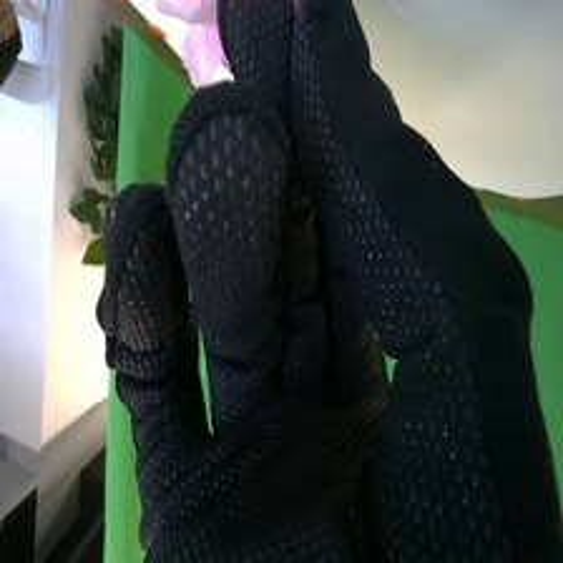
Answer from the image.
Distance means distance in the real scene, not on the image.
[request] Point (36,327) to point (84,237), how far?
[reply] Estimated: 0.50 m.
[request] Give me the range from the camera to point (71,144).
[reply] The depth is 2.09 m.
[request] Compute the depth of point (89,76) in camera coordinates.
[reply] It's 2.13 m away.
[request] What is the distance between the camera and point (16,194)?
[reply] Roughly 2.03 m from the viewpoint.
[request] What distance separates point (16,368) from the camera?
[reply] 2.16 m, roughly.
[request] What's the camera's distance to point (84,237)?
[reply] 2.31 m, roughly.
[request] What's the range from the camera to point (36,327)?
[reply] 2.13 m.
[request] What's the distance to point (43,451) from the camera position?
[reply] The camera is 2.29 m from point (43,451).
